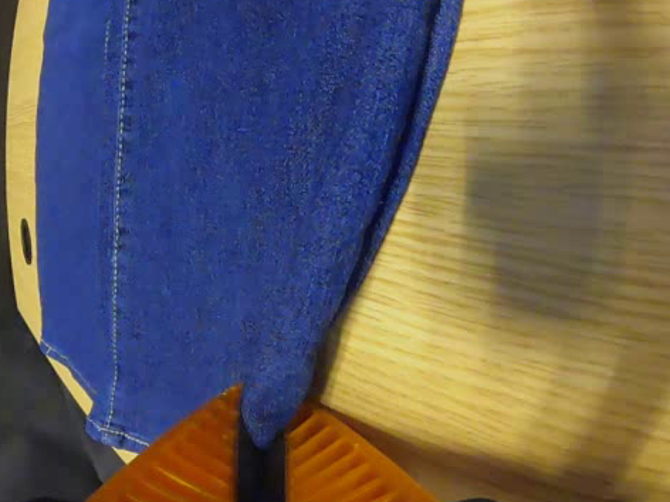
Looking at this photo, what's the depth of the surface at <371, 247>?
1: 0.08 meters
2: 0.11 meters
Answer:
2
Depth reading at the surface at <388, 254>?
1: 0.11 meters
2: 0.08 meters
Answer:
1
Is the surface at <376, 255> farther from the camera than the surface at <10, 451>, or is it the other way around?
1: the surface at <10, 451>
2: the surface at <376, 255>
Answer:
1
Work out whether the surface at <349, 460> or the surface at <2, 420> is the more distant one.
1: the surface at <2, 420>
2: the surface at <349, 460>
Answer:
1
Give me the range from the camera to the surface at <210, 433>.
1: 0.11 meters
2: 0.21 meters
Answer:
1
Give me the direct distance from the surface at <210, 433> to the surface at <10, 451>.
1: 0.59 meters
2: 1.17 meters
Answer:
1
